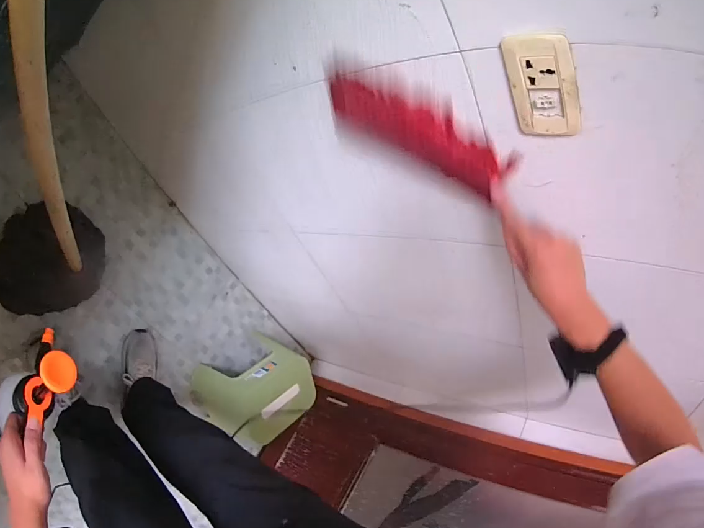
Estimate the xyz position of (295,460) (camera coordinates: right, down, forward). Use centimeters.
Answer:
(-20.2, 68.9, 120.6)

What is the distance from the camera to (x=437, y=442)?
1.005m

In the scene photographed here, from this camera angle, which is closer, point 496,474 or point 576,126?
point 576,126

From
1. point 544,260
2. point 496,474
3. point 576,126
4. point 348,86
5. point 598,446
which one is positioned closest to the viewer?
point 576,126

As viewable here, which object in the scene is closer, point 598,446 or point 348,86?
point 348,86

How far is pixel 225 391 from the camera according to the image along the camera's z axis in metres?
0.976

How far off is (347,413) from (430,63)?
1.134 metres

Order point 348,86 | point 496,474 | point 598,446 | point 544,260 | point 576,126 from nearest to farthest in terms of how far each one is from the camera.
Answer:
1. point 576,126
2. point 544,260
3. point 348,86
4. point 598,446
5. point 496,474

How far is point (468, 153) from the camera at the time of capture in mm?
436

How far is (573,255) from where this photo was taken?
0.390 metres

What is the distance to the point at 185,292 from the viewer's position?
1010mm

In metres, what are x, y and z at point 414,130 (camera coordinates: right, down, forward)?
(0.076, -0.166, 0.447)

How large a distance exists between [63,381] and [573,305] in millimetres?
546

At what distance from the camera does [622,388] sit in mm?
321

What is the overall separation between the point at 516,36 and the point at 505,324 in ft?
1.743

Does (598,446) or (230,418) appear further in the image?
(230,418)

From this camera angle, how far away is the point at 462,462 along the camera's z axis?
966 mm

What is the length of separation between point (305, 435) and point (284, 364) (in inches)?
15.06

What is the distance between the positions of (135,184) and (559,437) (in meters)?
1.324

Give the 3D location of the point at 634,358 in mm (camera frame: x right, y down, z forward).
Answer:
(317, 97, 331)

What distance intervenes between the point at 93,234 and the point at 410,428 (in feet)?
3.318

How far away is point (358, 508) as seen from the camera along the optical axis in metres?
0.978

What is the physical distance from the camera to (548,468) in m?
0.806
